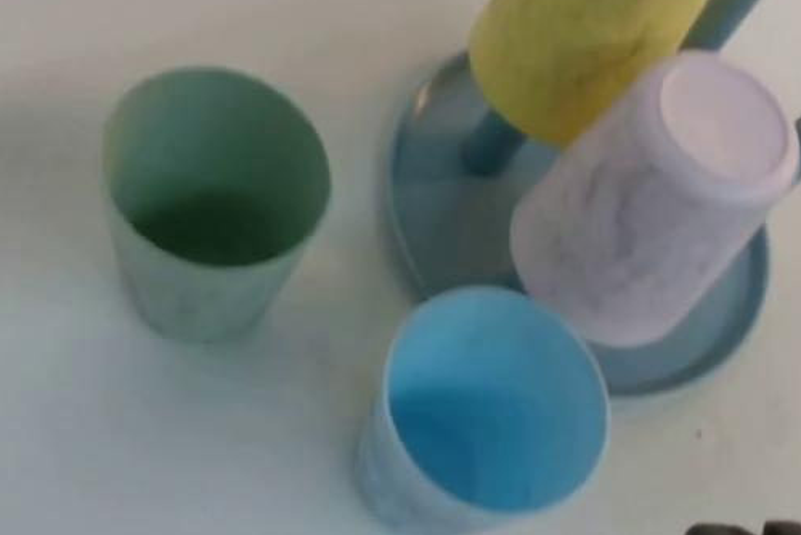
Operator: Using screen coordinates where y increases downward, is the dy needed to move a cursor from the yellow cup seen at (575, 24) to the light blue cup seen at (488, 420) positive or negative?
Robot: Positive
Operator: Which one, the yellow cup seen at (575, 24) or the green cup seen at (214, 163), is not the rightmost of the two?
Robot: The green cup
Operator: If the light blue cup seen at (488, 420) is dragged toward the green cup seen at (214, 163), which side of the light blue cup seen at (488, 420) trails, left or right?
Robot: Right
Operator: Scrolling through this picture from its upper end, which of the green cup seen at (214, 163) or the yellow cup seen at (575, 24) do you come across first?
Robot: The yellow cup
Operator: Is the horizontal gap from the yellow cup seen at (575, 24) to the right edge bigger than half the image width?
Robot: No
